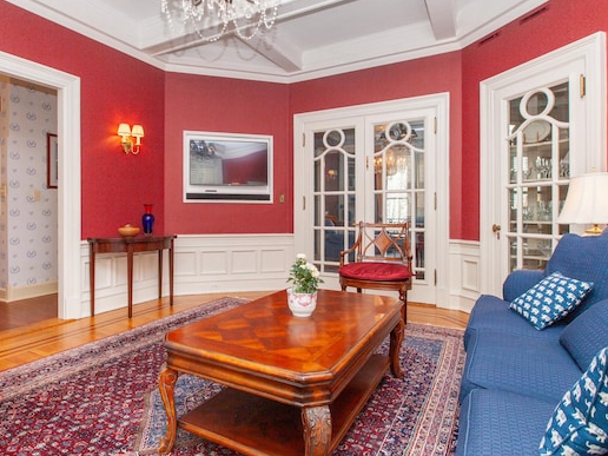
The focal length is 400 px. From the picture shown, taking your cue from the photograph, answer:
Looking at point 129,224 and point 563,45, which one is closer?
point 563,45

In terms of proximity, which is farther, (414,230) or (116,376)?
(414,230)

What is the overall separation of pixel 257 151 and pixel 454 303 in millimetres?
2835

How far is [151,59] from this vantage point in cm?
436

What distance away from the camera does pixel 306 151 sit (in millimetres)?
5020

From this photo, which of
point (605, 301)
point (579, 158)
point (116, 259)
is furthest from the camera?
point (116, 259)

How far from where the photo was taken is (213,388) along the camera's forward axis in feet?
7.25

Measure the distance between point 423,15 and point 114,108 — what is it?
3240 mm

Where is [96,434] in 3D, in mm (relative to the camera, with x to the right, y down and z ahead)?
(-913, 904, 1709)

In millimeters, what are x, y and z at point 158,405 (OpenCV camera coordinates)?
(-735, 896, 1983)

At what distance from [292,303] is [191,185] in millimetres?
3103

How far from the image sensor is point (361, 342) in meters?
1.67

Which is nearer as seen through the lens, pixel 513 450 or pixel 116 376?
pixel 513 450

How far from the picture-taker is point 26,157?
4503 mm

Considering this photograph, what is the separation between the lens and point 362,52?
14.7 ft

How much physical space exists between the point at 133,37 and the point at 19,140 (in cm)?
188

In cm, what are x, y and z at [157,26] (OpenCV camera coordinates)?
(-151, -207, 396)

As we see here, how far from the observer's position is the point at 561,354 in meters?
1.76

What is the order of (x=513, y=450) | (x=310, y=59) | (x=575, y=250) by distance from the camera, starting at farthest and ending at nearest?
(x=310, y=59), (x=575, y=250), (x=513, y=450)

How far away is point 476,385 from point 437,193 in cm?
306

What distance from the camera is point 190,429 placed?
1.56m

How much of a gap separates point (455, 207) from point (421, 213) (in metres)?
0.36

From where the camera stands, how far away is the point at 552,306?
6.81 ft
